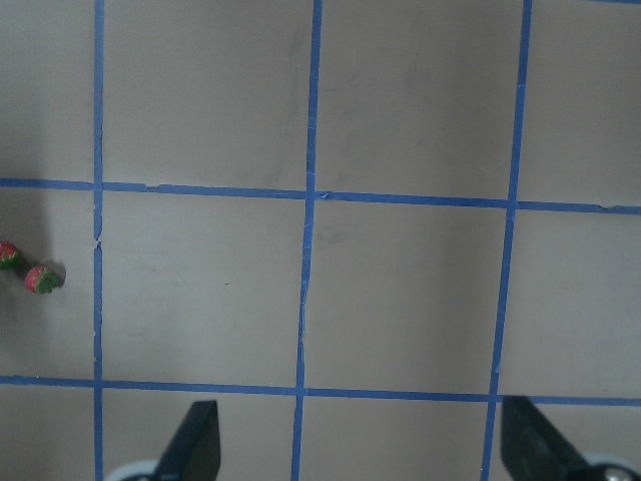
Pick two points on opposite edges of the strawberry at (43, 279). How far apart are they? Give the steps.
Actual size ≈ 2.9 cm
Opposite edges: (43, 267), (43, 293)
Size in pixels = 293 - 267 = 26 px
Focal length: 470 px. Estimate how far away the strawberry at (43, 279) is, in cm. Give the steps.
Depth = focal length · actual size / size in pixels = 470 · 2.9 / 26 = 52.4 cm
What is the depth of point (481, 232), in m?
0.549
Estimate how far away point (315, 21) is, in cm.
52.0
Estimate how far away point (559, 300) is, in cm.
55.9
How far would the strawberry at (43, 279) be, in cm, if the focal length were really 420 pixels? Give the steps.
Depth = focal length · actual size / size in pixels = 420 · 2.9 / 26 = 46.8 cm
